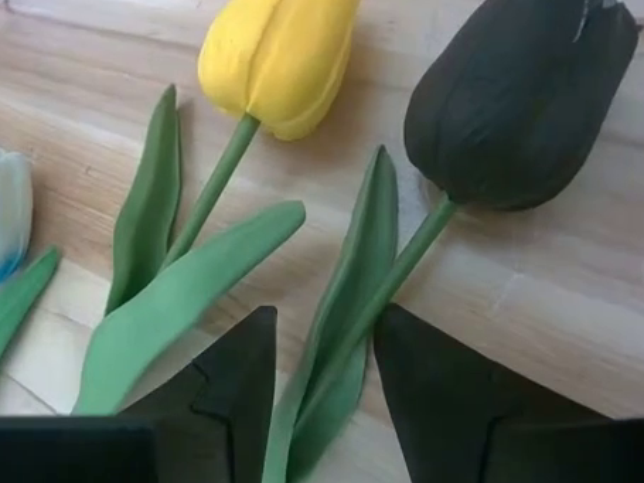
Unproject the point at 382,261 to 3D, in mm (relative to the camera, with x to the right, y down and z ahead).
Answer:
(13, 4, 102)

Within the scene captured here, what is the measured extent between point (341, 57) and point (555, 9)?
43mm

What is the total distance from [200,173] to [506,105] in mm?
82

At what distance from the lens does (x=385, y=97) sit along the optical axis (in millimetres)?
110

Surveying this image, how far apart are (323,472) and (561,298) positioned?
2.43 inches

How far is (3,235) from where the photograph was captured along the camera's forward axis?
0.439 ft

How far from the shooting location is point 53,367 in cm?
13.3

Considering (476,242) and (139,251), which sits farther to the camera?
(139,251)

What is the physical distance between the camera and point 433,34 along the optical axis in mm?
107

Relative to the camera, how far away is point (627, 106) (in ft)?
0.30

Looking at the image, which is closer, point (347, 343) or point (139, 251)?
point (347, 343)

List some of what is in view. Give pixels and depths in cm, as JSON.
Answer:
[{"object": "yellow tulip", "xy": [276, 50], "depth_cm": 9.5}, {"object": "dark tulip", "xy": [524, 99], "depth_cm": 7.3}]

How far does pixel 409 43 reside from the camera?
109 millimetres

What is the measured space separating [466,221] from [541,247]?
0.57 inches

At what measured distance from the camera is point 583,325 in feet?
0.29

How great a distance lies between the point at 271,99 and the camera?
97 millimetres

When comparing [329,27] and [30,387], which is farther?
[30,387]

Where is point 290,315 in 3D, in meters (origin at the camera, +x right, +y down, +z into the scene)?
(-0.008, 0.018, 0.110)
